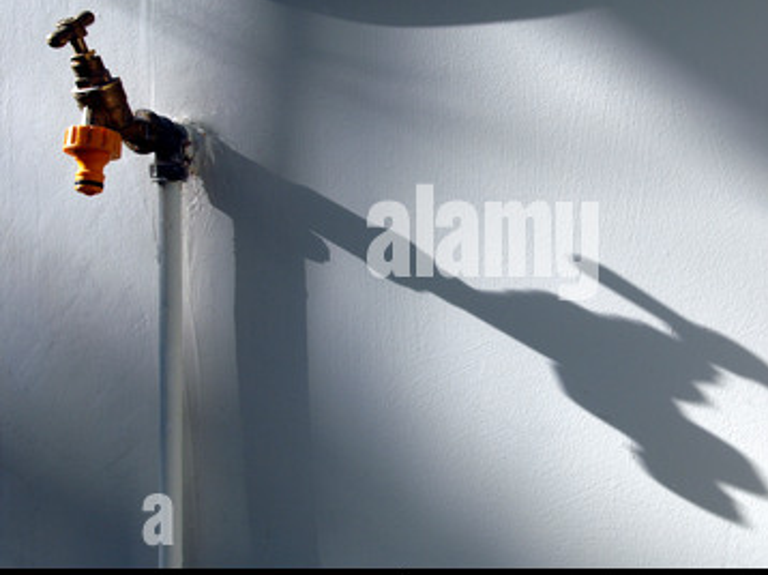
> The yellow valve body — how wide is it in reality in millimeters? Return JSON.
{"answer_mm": 36}
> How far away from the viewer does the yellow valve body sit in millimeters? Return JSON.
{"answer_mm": 840}
